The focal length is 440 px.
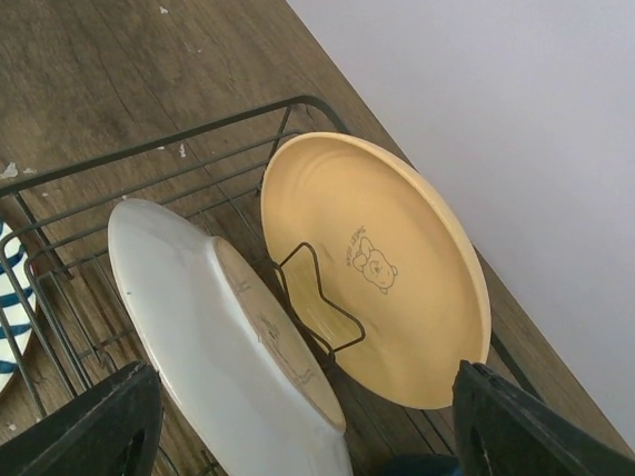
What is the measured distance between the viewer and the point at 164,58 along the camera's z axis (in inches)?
17.21

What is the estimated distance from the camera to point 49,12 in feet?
1.334

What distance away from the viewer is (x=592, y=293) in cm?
42.0

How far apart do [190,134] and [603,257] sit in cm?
37.0

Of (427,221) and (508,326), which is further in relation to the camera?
(508,326)

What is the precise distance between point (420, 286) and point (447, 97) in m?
0.249

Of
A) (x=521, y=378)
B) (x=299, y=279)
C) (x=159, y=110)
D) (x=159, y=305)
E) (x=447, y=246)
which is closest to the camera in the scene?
(x=159, y=305)

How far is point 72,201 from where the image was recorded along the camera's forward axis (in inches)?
13.51

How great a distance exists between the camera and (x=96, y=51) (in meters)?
0.409

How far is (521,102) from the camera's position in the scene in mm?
389

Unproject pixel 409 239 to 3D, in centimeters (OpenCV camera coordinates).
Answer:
(5.6, 0.1, 26.8)

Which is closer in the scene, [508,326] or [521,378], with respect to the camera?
[521,378]

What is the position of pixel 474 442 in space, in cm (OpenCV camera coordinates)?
(3.0, 3.9, 8.5)

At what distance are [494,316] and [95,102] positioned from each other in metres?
0.451

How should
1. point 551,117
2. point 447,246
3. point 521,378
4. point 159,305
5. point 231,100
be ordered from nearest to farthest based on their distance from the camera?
point 159,305 < point 447,246 < point 521,378 < point 551,117 < point 231,100

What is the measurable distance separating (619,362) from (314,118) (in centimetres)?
39.6

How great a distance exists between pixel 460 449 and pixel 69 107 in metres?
0.411

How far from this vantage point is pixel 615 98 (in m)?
0.334

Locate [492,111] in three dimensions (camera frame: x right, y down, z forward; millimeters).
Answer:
(165, -120, 413)

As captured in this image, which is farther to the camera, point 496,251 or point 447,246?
point 496,251

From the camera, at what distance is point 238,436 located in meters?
0.153

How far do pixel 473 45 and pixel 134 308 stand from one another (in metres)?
0.379

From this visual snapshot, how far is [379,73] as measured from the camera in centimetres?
49.2
